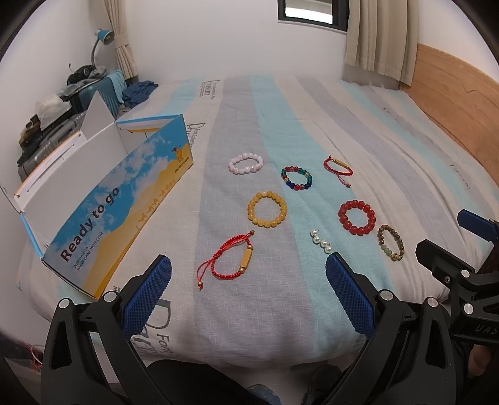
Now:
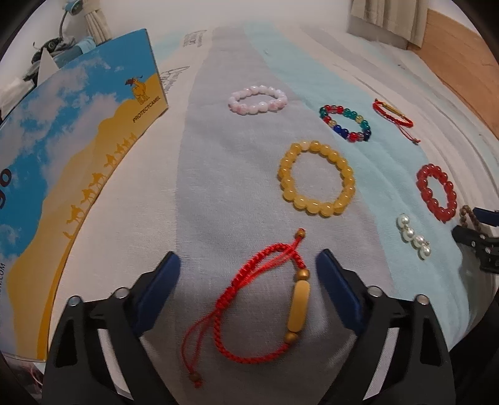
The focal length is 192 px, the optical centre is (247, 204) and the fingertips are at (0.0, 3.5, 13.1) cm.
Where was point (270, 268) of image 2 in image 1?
[237, 244]
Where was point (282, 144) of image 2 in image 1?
[252, 192]
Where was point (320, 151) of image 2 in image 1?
[272, 197]
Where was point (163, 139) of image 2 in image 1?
[191, 184]
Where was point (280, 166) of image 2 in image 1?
[248, 204]
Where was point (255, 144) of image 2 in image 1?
[238, 192]
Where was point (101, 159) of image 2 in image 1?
[158, 191]
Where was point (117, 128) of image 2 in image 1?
[167, 175]
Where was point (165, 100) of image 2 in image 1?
[192, 158]
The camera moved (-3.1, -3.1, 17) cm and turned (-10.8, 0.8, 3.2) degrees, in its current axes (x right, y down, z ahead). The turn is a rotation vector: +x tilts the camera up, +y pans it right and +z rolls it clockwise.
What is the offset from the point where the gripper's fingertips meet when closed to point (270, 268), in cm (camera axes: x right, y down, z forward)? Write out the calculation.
In image 1: (237, 244)
Lens distortion: small
Corrected for the turn = (237, 244) rotated by (10.8, -0.8, -3.2) degrees = (236, 208)
Shift in y = 208 - 268 = -60 px
Pixels from centre = 208 - 204 = 4 px
Depth = (focal length * move down - pixels from centre * move ahead) / shift = (192 * (-3.1) - 4 * 17) / (-60) = (-595.2 - 68) / (-60) = -663.2 / (-60) = 11.1 cm
Right of the camera = (x - centre x) * depth / focal length = (270 - 247) * 11.1 / 192 = 1.3 cm
Down from the camera = (y - centre y) * depth / focal length = (268 - 204) * 11.1 / 192 = 3.7 cm
From the fingertips = (right, down, depth) - fingertips = (1.3, 3.7, 11.1) - (0.0, 3.5, 13.1) = (1.3, 0.2, -2.0) cm
Between the fingers? yes
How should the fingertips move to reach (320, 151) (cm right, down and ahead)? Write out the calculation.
In image 1: (272, 197)
Lens distortion: too large to triangulate
Depth ~ 16.3 cm
Right of the camera ~ 6.6 cm
Down from the camera ~ -4.9 cm
From the fingertips = (right, down, depth) - fingertips = (6.6, -4.9, 16.3) - (0.0, 3.5, 13.1) = (6.6, -8.4, 3.2) cm
Between the fingers? no
